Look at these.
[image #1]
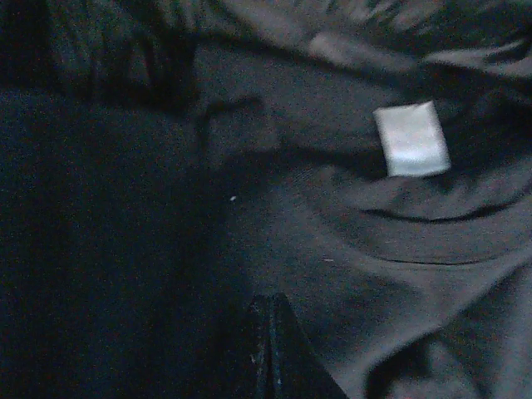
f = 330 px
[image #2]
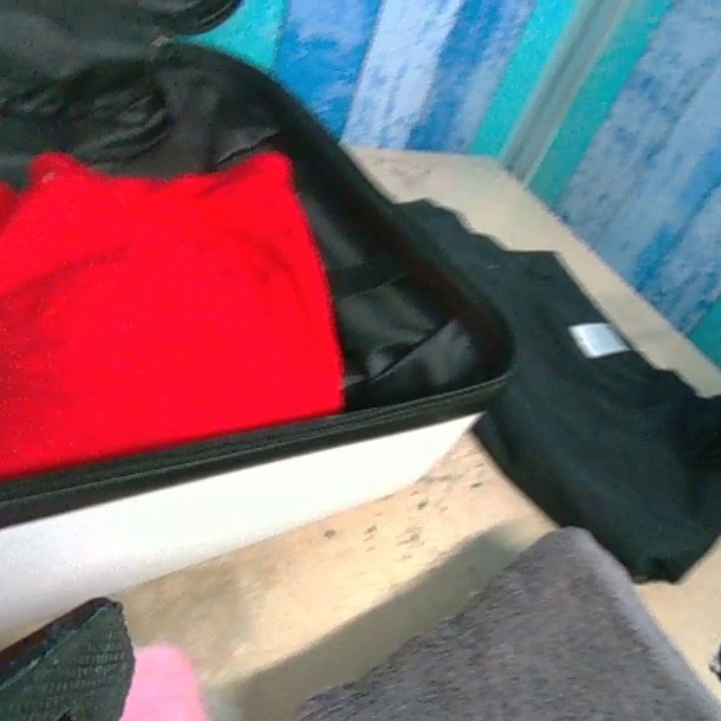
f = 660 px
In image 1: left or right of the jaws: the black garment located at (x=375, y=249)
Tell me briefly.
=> Confirmed: right.
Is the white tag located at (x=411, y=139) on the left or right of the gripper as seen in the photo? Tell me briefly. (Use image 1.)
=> right
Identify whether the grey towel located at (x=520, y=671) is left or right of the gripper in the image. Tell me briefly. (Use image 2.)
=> right
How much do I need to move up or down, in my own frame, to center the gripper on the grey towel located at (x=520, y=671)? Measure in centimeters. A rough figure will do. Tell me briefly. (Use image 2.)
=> It's 14 centimeters down.
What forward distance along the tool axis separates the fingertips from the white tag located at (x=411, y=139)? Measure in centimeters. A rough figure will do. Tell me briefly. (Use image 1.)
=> Around 11 centimeters forward.
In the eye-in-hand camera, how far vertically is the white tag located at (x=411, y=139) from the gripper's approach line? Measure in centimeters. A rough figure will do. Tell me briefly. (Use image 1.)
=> 2 centimeters up in the tool frame.
